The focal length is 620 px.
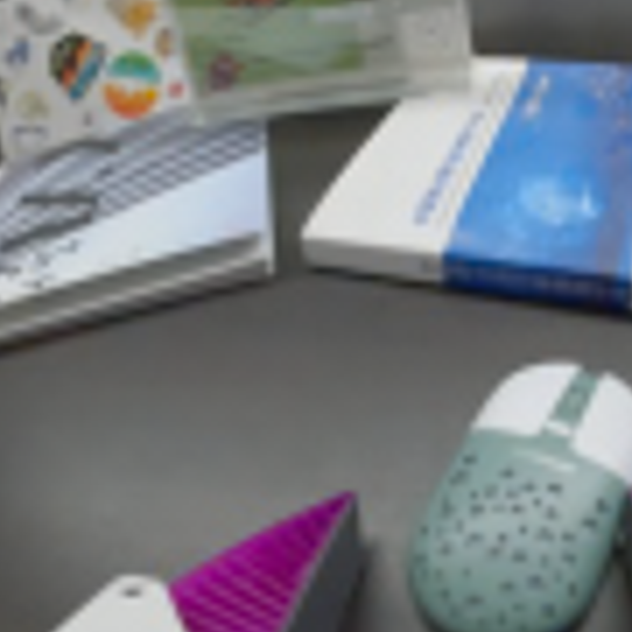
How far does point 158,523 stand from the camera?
225 millimetres

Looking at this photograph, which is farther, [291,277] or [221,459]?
[291,277]

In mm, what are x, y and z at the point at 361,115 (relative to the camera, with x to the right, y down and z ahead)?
(29, -145, 433)

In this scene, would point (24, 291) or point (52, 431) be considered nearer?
point (52, 431)

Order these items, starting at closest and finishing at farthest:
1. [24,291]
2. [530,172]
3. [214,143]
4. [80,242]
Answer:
[530,172]
[24,291]
[80,242]
[214,143]

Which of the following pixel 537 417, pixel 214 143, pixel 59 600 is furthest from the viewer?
pixel 214 143

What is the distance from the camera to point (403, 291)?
0.289 meters

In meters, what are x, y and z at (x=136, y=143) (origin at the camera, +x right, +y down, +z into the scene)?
(-0.145, -0.127, 0.451)

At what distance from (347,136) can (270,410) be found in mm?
231

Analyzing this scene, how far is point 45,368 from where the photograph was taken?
11.94 inches

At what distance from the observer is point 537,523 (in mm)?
146

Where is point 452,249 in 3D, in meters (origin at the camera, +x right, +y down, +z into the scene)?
(0.061, -0.030, 0.269)

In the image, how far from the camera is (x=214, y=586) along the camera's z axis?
11.9cm

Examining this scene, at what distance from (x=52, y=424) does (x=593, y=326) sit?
255 mm

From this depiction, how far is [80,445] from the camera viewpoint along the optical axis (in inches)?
10.26

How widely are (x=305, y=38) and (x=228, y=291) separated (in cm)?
19.1

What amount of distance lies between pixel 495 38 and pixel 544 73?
0.076 meters

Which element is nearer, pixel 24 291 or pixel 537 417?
pixel 537 417

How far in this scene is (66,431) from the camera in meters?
0.268

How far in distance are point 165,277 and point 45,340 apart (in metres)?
0.083

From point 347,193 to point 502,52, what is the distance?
220mm

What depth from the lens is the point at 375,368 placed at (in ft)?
0.849

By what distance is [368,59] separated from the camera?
1.281 feet
